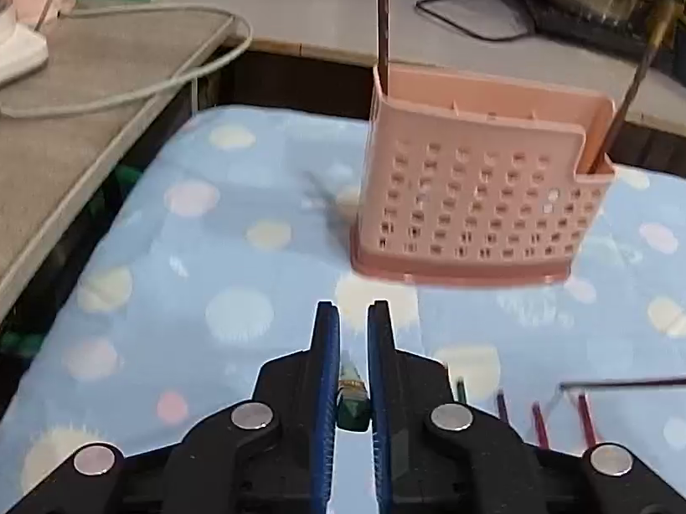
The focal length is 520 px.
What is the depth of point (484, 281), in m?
0.39
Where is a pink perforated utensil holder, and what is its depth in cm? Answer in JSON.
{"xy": [474, 192], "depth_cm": 34.3}
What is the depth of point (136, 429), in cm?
26.1
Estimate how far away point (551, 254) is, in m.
0.39
